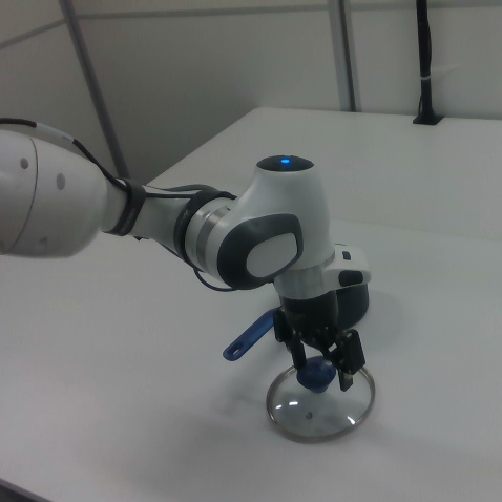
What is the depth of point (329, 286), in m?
0.821
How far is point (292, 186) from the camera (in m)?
0.744
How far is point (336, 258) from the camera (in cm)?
82.6
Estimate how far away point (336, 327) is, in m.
0.872
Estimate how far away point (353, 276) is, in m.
0.824
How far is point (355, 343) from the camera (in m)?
0.861
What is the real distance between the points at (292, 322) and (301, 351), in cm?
11.5
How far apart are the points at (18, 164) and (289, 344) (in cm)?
49.9
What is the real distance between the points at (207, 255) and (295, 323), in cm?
18.6
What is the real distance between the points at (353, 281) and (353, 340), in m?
0.085
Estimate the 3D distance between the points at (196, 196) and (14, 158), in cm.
26.8
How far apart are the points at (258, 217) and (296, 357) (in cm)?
30.2
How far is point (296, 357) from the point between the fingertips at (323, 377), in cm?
5.0
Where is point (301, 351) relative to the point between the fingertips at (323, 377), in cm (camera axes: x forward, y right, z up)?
1.6, -3.3, 3.6
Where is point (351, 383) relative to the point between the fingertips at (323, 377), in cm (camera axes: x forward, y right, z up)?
-3.8, 3.9, -0.1
